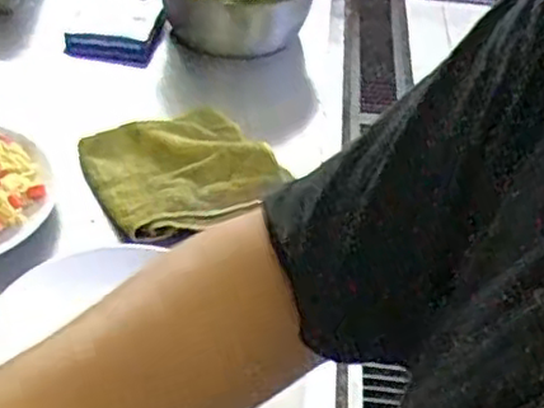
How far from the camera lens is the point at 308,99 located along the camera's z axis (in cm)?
125.4

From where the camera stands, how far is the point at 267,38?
1.169 meters

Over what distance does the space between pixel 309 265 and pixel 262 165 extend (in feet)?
1.724

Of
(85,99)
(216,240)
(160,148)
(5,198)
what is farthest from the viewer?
(85,99)

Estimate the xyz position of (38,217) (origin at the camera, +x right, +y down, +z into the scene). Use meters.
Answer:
(-0.246, 0.015, 0.810)

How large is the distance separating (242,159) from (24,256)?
0.871 feet

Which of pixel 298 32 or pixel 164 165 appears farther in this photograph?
pixel 298 32

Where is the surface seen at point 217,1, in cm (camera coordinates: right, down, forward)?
(-7.6, -27.6, 110.1)

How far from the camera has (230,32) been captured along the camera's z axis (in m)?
1.148

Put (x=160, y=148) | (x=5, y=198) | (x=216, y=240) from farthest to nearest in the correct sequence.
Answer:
(x=160, y=148), (x=5, y=198), (x=216, y=240)

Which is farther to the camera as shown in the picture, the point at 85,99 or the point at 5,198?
the point at 85,99

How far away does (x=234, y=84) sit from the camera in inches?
47.44

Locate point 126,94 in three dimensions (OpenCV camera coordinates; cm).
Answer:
(-21.5, -15.9, 115.5)

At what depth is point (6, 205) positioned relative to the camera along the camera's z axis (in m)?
0.803

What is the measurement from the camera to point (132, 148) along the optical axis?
2.919ft

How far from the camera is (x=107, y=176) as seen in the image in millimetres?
876

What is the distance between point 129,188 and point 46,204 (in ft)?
0.303

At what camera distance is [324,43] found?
115.0 cm

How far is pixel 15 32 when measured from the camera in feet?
4.445

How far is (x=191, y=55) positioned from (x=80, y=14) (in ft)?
0.559

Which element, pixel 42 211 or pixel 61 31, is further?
pixel 61 31

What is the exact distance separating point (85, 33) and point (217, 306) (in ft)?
2.775

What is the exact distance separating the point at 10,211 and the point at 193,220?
19.0cm
